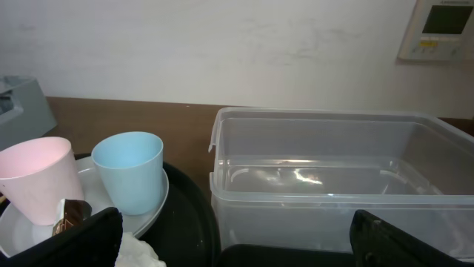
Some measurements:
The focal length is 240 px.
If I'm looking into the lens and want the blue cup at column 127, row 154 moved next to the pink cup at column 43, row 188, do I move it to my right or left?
right
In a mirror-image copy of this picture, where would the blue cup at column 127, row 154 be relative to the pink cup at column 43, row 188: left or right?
left
